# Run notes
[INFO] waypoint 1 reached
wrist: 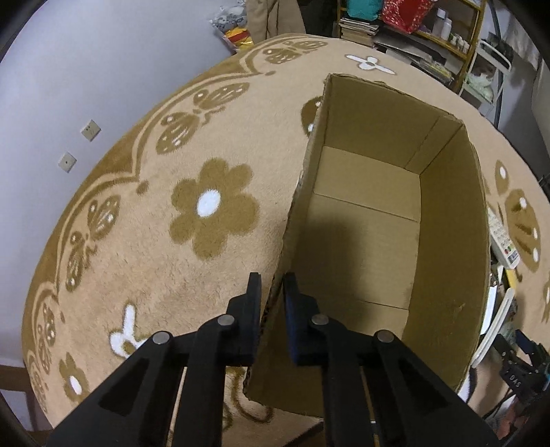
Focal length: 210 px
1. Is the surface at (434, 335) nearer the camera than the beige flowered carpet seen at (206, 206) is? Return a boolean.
True
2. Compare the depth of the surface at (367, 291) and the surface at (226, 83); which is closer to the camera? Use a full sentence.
Of the surface at (367, 291) and the surface at (226, 83), the shallower in depth is the surface at (367, 291).
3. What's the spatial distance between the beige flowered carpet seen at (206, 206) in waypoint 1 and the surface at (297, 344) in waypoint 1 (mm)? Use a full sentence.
Taking depth into account, the beige flowered carpet seen at (206, 206) in waypoint 1 and the surface at (297, 344) in waypoint 1 are 197 millimetres apart.
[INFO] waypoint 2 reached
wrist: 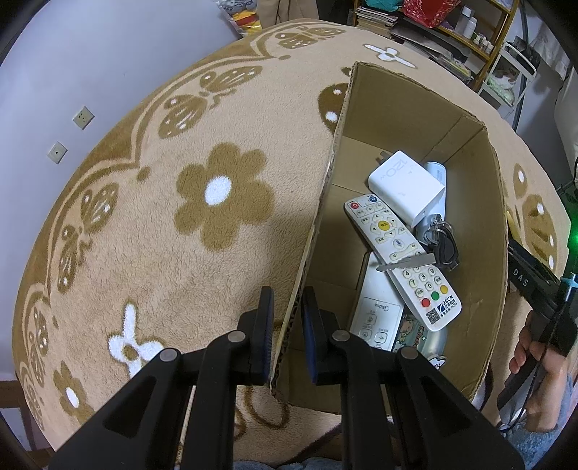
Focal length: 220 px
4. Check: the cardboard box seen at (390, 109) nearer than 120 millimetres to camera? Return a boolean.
False
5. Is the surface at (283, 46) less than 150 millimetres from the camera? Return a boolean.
False
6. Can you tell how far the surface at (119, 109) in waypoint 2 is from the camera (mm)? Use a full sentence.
The distance between the lens and the surface at (119, 109) in waypoint 2 is 284 millimetres.
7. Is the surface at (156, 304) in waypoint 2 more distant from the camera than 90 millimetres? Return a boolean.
True
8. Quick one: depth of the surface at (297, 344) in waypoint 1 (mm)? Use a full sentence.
Looking through the camera, the surface at (297, 344) in waypoint 1 is about 68 millimetres away.
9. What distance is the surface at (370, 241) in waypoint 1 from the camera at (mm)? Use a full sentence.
The distance between the lens and the surface at (370, 241) in waypoint 1 is 200 millimetres.
